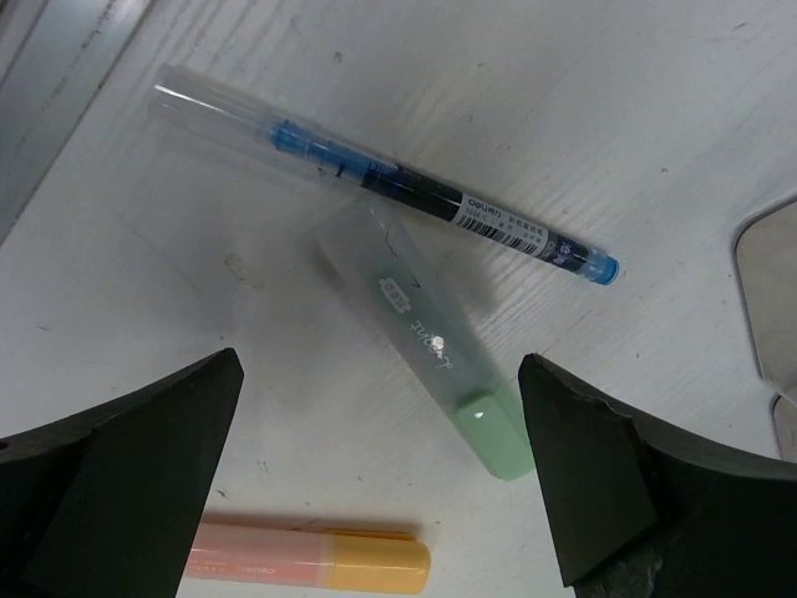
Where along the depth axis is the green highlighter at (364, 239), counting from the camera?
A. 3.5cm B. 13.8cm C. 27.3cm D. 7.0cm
B.
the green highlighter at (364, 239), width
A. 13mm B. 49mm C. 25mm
C.
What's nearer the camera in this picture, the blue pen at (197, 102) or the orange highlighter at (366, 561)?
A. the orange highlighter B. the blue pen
B.
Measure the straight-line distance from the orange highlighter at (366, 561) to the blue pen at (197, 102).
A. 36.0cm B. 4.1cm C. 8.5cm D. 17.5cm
D.
